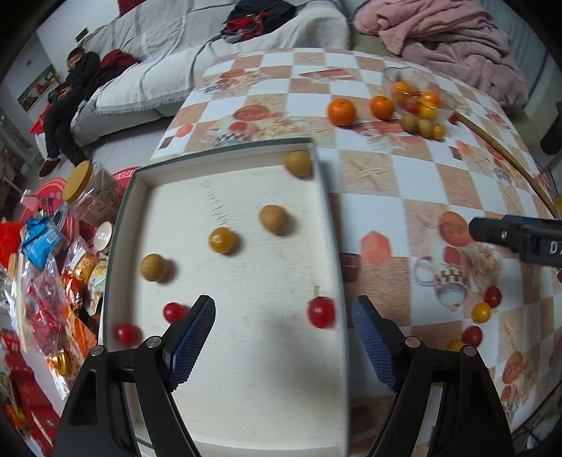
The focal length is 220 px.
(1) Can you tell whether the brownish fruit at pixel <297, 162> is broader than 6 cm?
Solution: no
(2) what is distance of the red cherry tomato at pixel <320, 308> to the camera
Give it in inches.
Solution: about 5.9 in
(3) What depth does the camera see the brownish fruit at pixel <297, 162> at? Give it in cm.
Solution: about 19.9 cm
